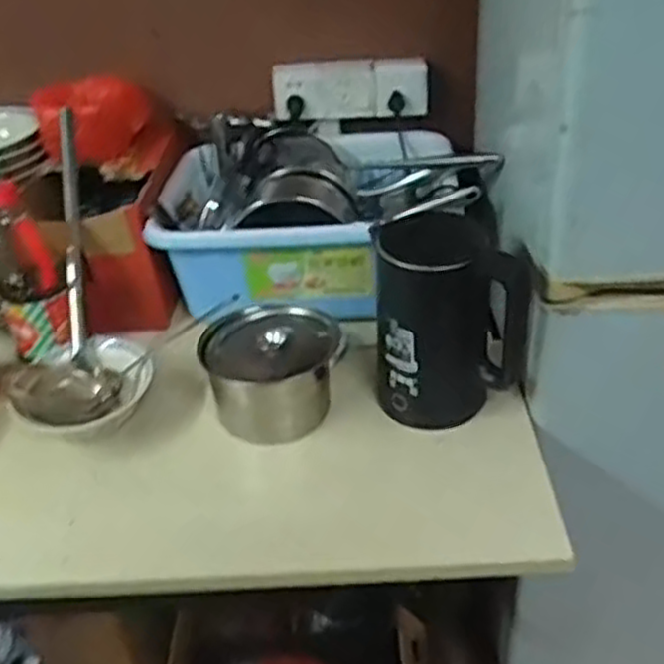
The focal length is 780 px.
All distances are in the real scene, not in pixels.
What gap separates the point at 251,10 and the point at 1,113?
1.599 feet

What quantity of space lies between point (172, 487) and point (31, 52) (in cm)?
106.6

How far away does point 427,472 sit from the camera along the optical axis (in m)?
0.98

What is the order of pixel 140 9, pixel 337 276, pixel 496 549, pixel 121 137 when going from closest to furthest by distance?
pixel 496 549, pixel 337 276, pixel 121 137, pixel 140 9

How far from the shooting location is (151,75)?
1.60 meters

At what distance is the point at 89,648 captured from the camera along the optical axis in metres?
1.31

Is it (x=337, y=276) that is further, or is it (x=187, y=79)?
(x=187, y=79)

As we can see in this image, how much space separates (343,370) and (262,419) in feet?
0.62

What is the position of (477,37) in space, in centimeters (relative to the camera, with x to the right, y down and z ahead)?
(21.8, -44.0, 116.1)

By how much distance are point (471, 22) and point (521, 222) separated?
1.099ft

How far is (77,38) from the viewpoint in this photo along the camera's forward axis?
1566 millimetres

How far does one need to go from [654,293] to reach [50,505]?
30.58 inches

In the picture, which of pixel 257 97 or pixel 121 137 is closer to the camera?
pixel 121 137

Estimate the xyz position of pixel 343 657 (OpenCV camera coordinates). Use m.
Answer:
(0.020, 0.538, 1.294)

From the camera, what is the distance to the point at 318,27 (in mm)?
1350

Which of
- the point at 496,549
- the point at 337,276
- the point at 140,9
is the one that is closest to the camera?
the point at 496,549

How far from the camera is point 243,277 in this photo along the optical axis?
1196 mm

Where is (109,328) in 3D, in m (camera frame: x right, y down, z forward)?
(-0.366, -0.007, 1.281)

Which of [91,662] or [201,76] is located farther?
[201,76]

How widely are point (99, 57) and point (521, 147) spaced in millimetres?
953

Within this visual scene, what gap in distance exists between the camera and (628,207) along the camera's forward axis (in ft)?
3.36

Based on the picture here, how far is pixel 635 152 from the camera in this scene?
35.94 inches

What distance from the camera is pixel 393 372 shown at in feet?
3.29
